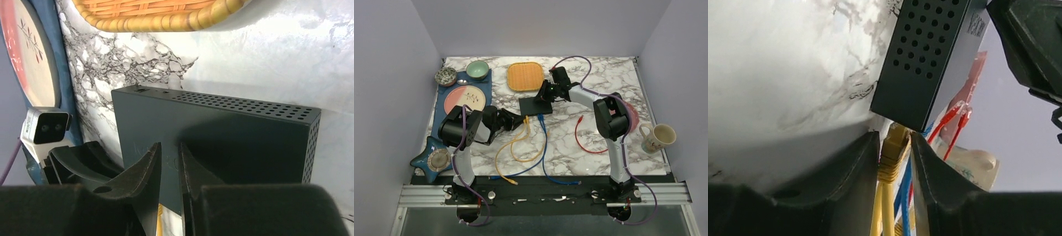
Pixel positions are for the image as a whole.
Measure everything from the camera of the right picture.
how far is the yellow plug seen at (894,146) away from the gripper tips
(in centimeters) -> About 0.5 cm.
